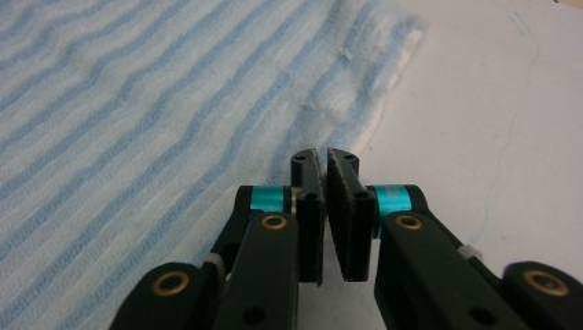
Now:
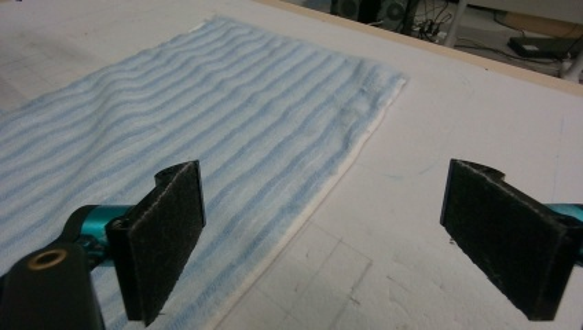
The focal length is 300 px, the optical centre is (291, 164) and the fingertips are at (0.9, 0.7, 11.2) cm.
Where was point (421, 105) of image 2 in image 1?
[449, 88]
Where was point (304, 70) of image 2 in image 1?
[238, 13]
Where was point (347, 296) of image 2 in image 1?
out of view
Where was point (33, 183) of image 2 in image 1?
out of view
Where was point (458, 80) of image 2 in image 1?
[510, 28]
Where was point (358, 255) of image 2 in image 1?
out of view
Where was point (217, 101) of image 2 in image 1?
[60, 94]
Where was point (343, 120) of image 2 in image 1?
[305, 133]
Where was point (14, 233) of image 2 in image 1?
out of view
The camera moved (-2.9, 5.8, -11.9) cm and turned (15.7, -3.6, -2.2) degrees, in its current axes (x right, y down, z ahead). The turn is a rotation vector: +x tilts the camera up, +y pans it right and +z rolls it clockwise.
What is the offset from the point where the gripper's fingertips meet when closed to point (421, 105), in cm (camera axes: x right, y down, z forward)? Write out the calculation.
Match in image 1: (449, 88)
Lens distortion: small
Without the rotation = (449, 88) rotated by (-15.7, 3.6, 2.2) degrees = (470, 177)
Parallax in y = 177 − 105 = 72 px
Pixels from centre = 177 − 164 = 13 px
Depth = (focal length × move down − pixels from centre × move ahead) ÷ parallax = (300 × 5.8 − 13 × (-11.9)) ÷ 72 = (1740 − (-154.7)) ÷ 72 = 1894.7 ÷ 72 = 26.3 cm
Right of the camera = (x − centre x) × depth ÷ focal length = (421 − 291) × 26.3 ÷ 300 = 11.4 cm
Down from the camera = (y − centre y) × depth ÷ focal length = (105 − 164) × 26.3 ÷ 300 = -5.2 cm
Offset = (right, down, depth) − fingertips = (11.4, -5.2, 26.3) − (0.9, 0.7, 11.2) = (10.5, -5.9, 15.1) cm
Between the fingers? no
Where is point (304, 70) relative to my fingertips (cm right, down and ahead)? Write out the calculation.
Match in image 1: (238, 13)
Lens distortion: small
Without the rotation = (238, 13) rotated by (-15.7, 3.6, 2.2) degrees = (265, 105)
Parallax in x = 265 − 304 = -39 px
Pixels from centre = 265 − 291 = -26 px
Depth = (focal length × move right − pixels from centre × move ahead) ÷ parallax = (300 × (-2.9) − (-26) × (-11.9)) ÷ (-39) = (-870 − 309.4) ÷ (-39) = -1179.4 ÷ (-39) = 30.2 cm
Right of the camera = (x − centre x) × depth ÷ focal length = (304 − 291) × 30.2 ÷ 300 = 1.3 cm
Down from the camera = (y − centre y) × depth ÷ focal length = (70 − 164) × 30.2 ÷ 300 = -9.5 cm
Offset = (right, down, depth) − fingertips = (1.3, -9.5, 30.2) − (0.9, 0.7, 11.2) = (0.4, -10.2, 19.0) cm
Between the fingers? no
